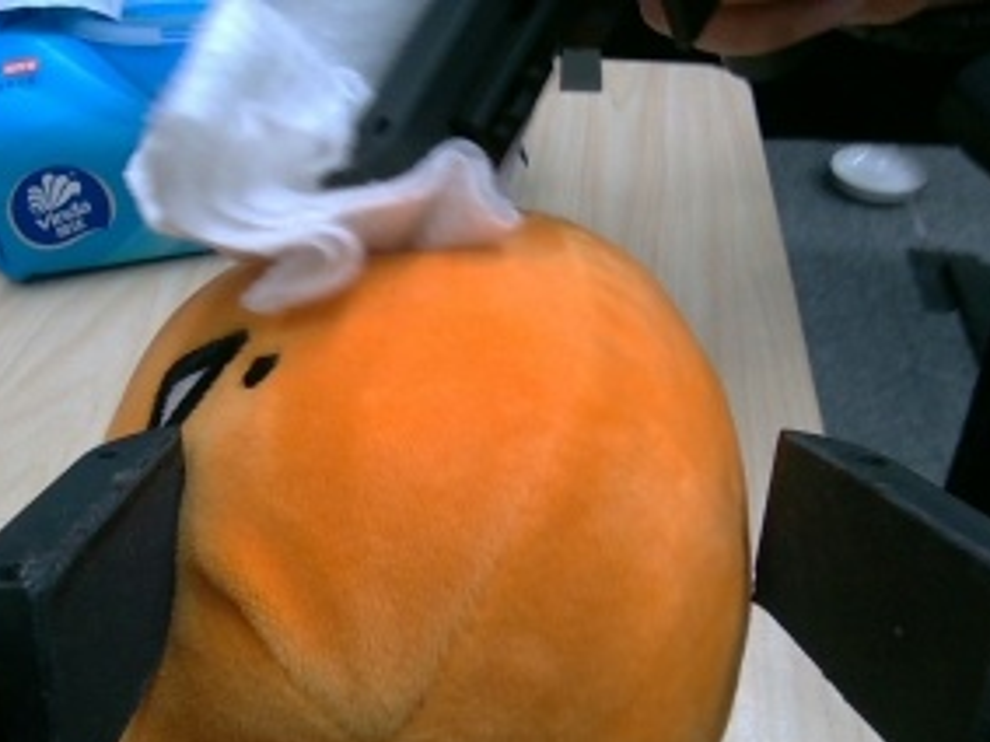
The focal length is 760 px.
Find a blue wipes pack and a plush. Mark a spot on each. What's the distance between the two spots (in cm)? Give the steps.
Blue wipes pack: at (57, 71), depth ≈ 25.3 cm
Plush: at (449, 673), depth ≈ 7.3 cm
Gap in the image plane ≈ 18.7 cm
Depth gap = 25.3 − 7.3 = 18.0 cm
Straight-line distance = √(gap in the image plane² + depth gap²) = √(18.7² + 18.0²) = 26.0 cm
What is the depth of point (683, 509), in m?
0.082
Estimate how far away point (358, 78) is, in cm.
10.7
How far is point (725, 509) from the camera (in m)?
0.088
